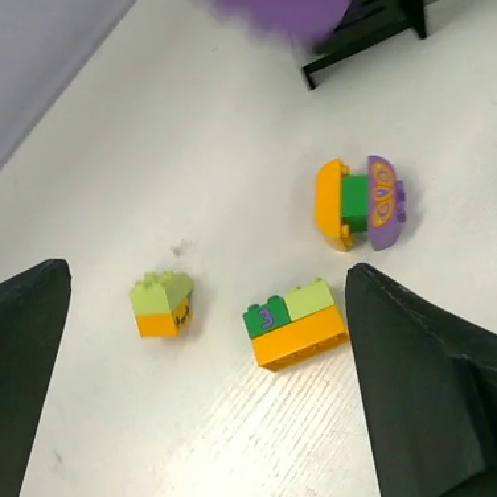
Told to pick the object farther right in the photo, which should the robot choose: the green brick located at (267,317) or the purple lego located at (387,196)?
The purple lego

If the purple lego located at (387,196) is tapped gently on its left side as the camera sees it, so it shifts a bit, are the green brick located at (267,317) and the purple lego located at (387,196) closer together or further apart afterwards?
Further apart

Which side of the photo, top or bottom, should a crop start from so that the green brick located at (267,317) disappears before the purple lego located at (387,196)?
Bottom

